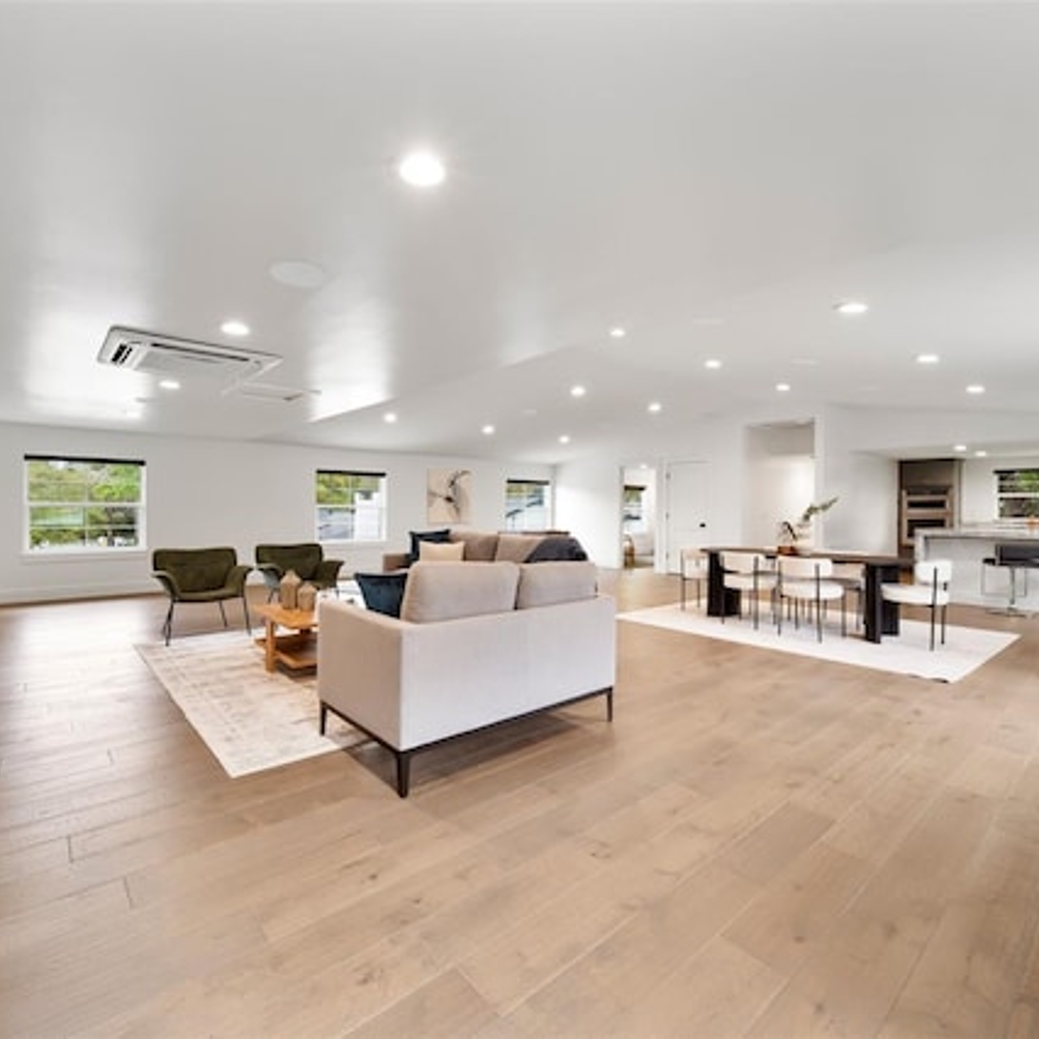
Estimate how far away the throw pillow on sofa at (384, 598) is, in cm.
303.3
